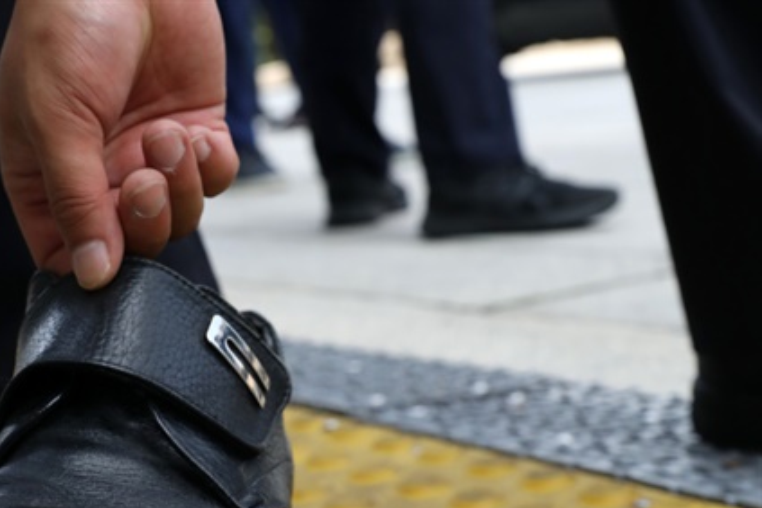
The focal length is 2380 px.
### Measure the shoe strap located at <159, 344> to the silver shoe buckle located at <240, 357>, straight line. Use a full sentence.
Measured in 3D, the distance from the shoe strap located at <159, 344> to the silver shoe buckle located at <240, 357> is 3.0 cm.

